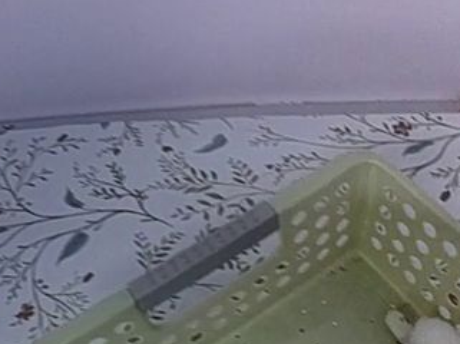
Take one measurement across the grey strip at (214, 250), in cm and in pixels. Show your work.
Actual size: about 8.0 cm
Edges: (133, 301), (276, 212)
Size in the image = sqrt((276 - 133)^2 + (301 - 212)^2) = 168 px
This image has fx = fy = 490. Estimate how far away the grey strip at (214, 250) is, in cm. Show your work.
Distance = focal length * actual size / size in the image = 490 * 8.0 / 168 = 23.3 cm
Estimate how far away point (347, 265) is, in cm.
28.8
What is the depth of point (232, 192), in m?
0.35
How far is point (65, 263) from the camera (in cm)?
34.6
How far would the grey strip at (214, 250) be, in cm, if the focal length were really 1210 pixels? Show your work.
Distance = focal length * actual size / size in the image = 1210 * 8.0 / 168 = 57.6 cm
